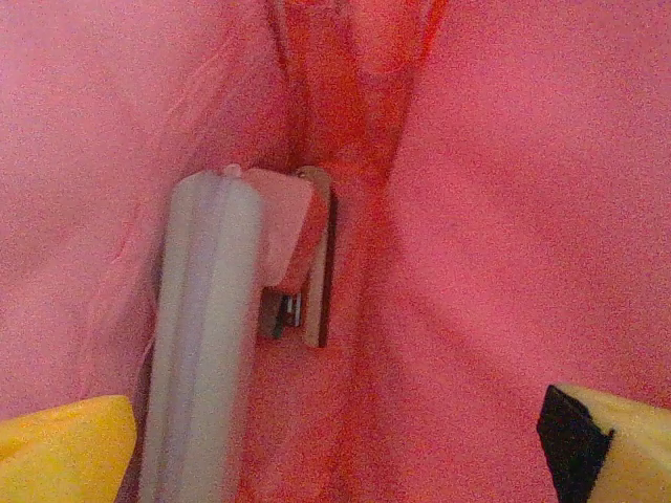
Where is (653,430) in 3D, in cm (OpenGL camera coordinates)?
(5.4, -3.0, -6.9)

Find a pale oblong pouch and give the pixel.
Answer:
(204,335)

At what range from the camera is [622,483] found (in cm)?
6.8

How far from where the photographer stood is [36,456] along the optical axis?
0.066 metres

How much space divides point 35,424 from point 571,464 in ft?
0.342

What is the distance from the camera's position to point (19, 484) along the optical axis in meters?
0.062

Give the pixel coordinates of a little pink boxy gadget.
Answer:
[288, 225]

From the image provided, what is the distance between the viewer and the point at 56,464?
0.229ft

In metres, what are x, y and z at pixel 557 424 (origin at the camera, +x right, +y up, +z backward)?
(0.048, -0.037, -0.087)

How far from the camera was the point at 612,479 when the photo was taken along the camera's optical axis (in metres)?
0.070

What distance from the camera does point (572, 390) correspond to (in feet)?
0.276

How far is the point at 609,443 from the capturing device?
0.071m

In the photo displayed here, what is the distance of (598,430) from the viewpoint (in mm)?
74
